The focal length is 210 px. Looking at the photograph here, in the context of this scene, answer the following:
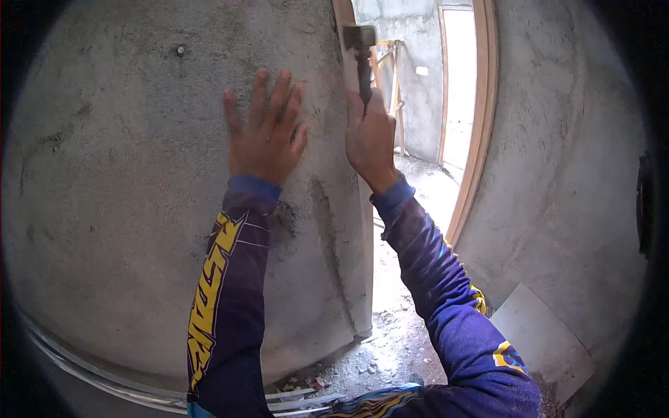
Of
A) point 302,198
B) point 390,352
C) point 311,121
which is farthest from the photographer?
point 390,352

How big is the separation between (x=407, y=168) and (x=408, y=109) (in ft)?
2.520

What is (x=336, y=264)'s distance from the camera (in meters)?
0.602

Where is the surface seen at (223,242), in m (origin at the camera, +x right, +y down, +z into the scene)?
(-0.144, 0.053, 0.270)

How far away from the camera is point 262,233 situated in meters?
0.302

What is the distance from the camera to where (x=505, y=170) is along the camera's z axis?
804mm

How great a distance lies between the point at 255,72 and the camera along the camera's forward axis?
0.248 m

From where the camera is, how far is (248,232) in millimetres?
283

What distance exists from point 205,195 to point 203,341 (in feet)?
0.716

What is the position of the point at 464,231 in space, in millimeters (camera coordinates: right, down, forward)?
(912, 175, 1202)

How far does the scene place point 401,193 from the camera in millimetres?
278

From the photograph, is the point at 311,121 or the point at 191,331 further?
the point at 311,121

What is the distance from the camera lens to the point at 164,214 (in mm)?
272

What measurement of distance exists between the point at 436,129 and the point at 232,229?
8.406ft

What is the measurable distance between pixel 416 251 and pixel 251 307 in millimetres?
254

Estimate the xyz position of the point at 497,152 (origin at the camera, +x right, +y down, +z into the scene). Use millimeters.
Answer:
(866, -267, 800)

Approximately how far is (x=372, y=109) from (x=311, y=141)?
130 millimetres

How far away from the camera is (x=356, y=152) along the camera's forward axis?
28.3 centimetres

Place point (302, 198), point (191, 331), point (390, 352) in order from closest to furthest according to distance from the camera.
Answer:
point (191, 331) → point (302, 198) → point (390, 352)

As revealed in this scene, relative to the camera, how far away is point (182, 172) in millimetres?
263

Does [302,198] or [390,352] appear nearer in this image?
[302,198]

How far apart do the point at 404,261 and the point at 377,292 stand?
1274mm

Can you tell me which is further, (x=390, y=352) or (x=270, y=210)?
(x=390, y=352)
